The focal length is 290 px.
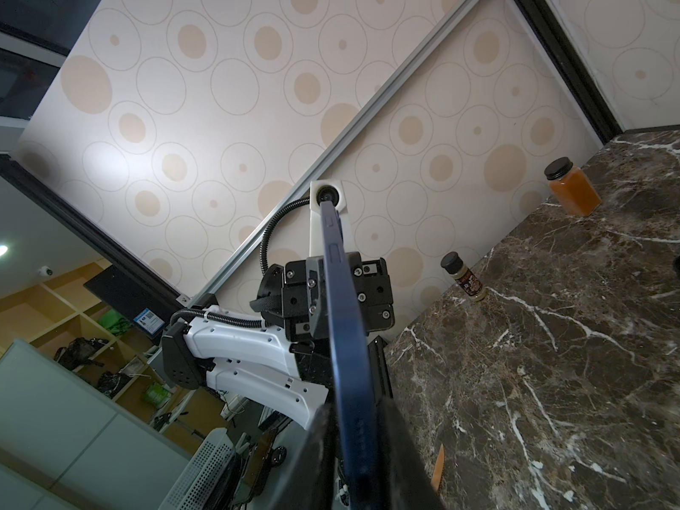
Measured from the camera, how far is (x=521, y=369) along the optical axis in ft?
1.344

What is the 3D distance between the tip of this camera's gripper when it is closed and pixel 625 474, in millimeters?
350

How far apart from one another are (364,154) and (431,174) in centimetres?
16.9

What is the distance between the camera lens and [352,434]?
0.064 m

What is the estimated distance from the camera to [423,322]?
26.83 inches

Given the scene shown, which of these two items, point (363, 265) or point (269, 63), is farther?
point (269, 63)

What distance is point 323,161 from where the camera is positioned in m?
0.653

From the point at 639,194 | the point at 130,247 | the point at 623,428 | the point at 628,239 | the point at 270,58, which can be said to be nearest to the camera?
the point at 623,428

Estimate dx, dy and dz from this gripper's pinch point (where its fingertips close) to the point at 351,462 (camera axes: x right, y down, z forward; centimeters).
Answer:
(-0.2, -0.6, -3.0)

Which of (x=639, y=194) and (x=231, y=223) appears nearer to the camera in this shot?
(x=639, y=194)

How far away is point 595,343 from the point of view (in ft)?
1.159

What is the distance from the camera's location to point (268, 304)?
0.333 m

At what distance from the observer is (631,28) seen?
461 millimetres

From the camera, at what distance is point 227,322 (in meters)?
0.428

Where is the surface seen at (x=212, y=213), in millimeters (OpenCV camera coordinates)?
(-303, -94, 706)

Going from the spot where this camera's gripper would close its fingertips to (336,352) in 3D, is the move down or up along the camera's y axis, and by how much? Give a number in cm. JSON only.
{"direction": "up", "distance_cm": 3.0}

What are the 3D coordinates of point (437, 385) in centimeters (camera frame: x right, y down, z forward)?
(18.1, 22.5, 51.7)

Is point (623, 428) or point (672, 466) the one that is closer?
point (672, 466)

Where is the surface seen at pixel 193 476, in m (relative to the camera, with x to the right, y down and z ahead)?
(-0.638, 0.912, 1.301)

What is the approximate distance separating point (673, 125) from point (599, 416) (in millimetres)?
564

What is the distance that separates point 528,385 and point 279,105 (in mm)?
675

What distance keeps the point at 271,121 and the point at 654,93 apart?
75.7 cm

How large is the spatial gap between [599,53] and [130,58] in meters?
0.955

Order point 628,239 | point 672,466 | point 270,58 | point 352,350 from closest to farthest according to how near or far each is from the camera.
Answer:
point 352,350 < point 672,466 < point 628,239 < point 270,58

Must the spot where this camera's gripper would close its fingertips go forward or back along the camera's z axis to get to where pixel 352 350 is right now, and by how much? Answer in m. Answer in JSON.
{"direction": "back", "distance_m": 0.032}

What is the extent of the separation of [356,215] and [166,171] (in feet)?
1.472

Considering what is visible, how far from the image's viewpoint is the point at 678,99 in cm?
47.0
